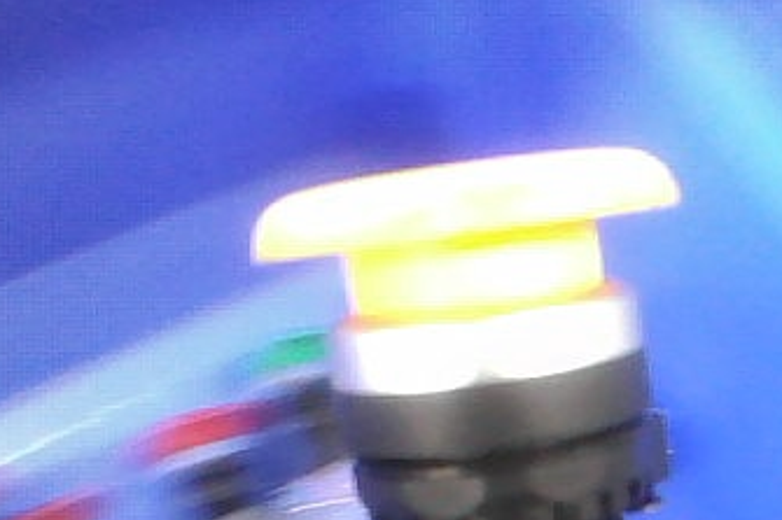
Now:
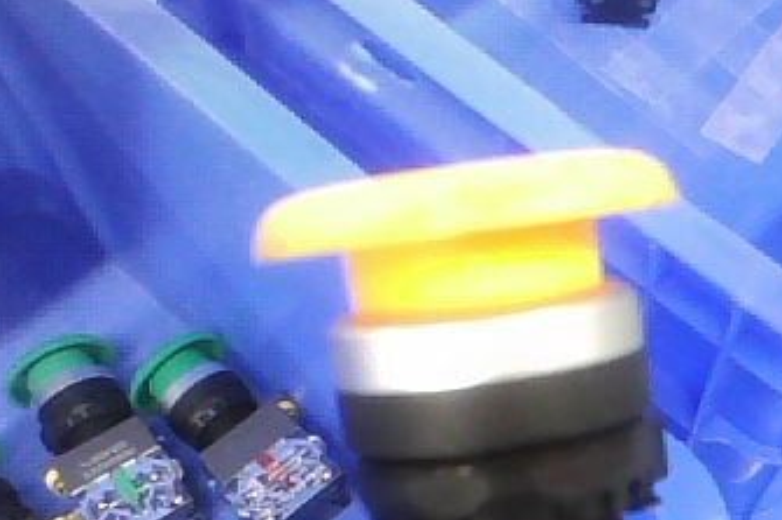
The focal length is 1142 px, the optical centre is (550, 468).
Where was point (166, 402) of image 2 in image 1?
hidden
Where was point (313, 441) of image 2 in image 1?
hidden
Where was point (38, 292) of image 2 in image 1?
hidden
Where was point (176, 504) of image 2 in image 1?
hidden
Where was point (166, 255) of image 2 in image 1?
hidden
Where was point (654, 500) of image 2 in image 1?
on the gripper
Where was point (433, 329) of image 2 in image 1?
moved
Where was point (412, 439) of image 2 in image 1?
moved
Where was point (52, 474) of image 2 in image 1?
hidden
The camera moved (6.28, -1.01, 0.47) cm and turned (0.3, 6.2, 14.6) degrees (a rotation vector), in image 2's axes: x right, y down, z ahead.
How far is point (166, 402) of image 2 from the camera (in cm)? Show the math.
Match in image 1: hidden, so can't triangulate
Estimated depth ≈ 39.2 cm
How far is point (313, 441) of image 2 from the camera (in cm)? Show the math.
Match in image 1: hidden, so can't triangulate
Estimated depth ≈ 38.7 cm
